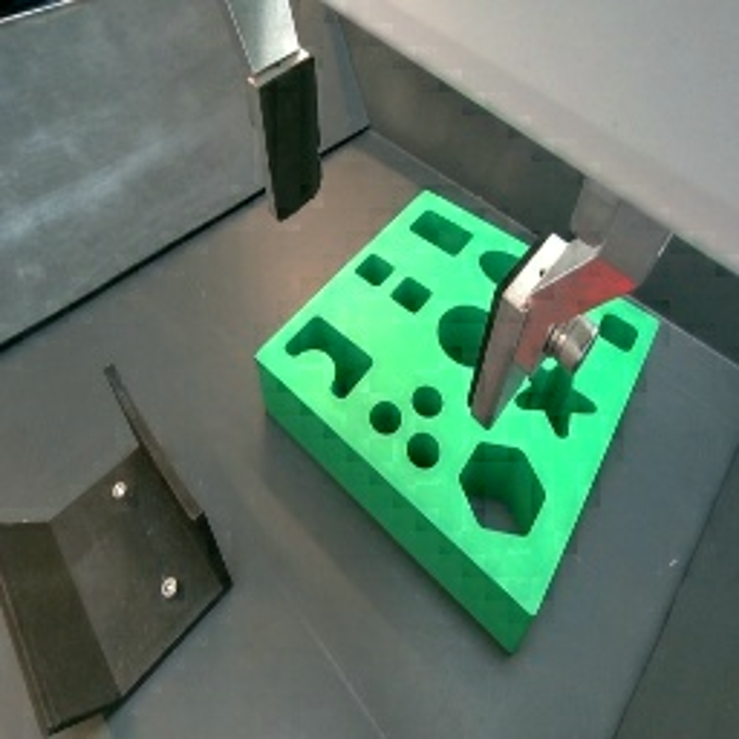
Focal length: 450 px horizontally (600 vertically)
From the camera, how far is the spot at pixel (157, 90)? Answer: Maybe 19.4 in.
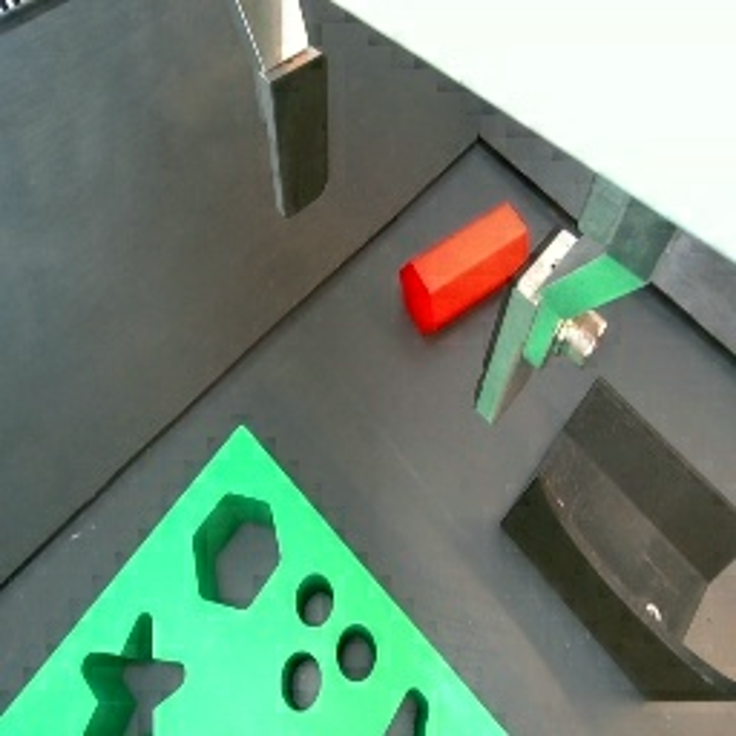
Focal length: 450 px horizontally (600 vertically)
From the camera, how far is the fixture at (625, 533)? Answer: Maybe 12.5 in.
